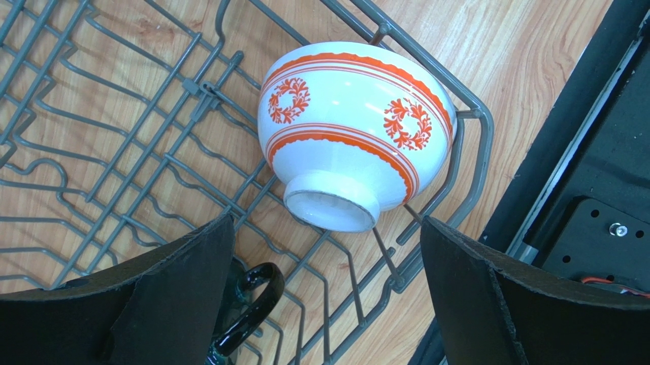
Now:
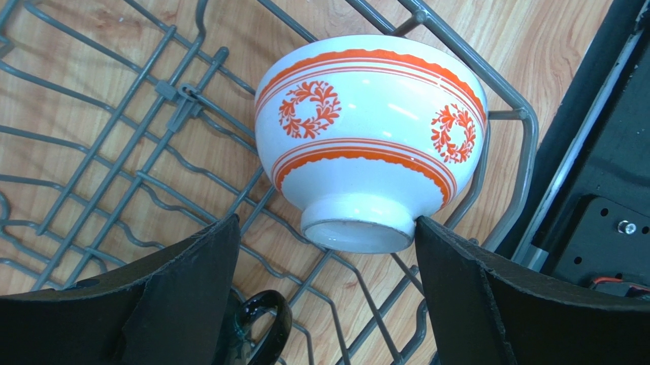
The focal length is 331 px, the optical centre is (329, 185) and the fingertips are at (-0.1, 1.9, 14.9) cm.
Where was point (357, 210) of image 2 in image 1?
[323, 184]
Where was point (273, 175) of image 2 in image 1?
[267, 156]
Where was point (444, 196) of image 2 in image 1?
[405, 181]
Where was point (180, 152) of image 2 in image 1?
[200, 139]
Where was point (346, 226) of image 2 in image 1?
[319, 202]
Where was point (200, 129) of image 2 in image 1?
[218, 120]
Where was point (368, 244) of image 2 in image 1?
[340, 220]
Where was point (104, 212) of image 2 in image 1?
[138, 186]
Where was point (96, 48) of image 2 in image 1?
[137, 51]
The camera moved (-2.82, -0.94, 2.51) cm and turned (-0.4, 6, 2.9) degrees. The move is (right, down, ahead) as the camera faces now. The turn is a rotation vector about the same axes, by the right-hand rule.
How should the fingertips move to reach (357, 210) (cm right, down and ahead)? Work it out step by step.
Match in image 1: (323, 184)
Lens distortion: small
With the camera's turn undone = (323, 184) rotated by (0.4, -6, -2.9) degrees = (288, 183)
Shift in x = 288 - 357 = -69 px
Pixels from centre = 288 - 329 = -41 px
Depth = (focal length × move right - pixels from centre × move ahead) / shift = (331 × (-2.82) - (-41) × 2.51) / (-69) = (-933.42 - (-102.91)) / (-69) = -830.51 / (-69) = 12.0 cm
Right of the camera = (x - centre x) × depth / focal length = (357 - 329) × 12.0 / 331 = 1.0 cm
Down from the camera = (y - centre y) × depth / focal length = (210 - 185) × 12.0 / 331 = 0.9 cm
From the fingertips = (right, down, depth) - fingertips = (1.0, 0.9, 12.0) - (-0.1, 1.9, 14.9) = (1.1, -1.0, -2.9) cm
Between the fingers? no
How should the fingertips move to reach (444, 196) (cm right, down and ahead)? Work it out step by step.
Match in image 1: (405, 181)
Lens distortion: small
With the camera's turn undone = (405, 181) rotated by (0.4, -6, -2.9) degrees = (369, 176)
Shift in x = 369 - 444 = -75 px
Pixels from centre = 369 - 329 = 40 px
Depth = (focal length × move right - pixels from centre × move ahead) / shift = (331 × (-2.82) - 40 × 2.51) / (-75) = (-933.42 - 100.4) / (-75) = -1033.82 / (-75) = 13.8 cm
Right of the camera = (x - centre x) × depth / focal length = (444 - 329) × 13.8 / 331 = 4.8 cm
Down from the camera = (y - centre y) × depth / focal length = (196 - 185) × 13.8 / 331 = 0.5 cm
From the fingertips = (right, down, depth) - fingertips = (4.8, 0.5, 13.8) - (-0.1, 1.9, 14.9) = (4.9, -1.4, -1.1) cm
Between the fingers? no
